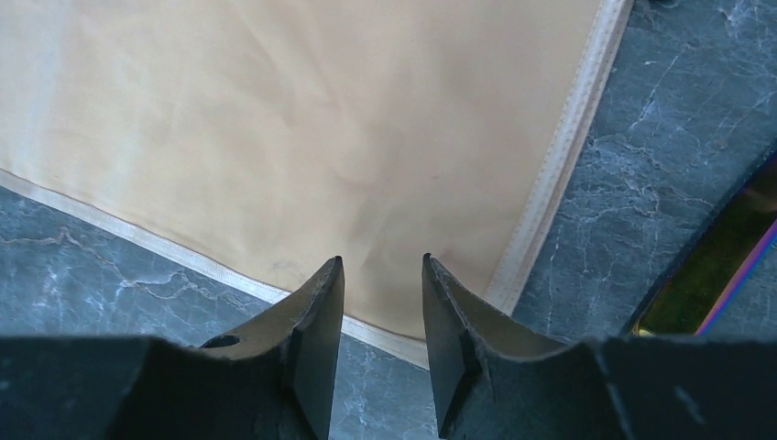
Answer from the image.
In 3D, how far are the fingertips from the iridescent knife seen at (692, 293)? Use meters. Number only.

0.109

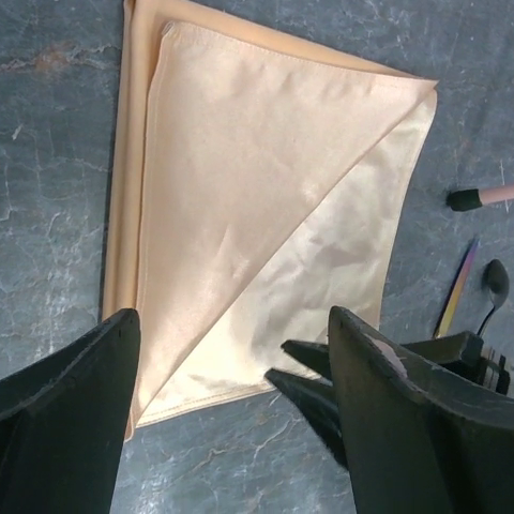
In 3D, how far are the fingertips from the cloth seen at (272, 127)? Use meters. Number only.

0.179

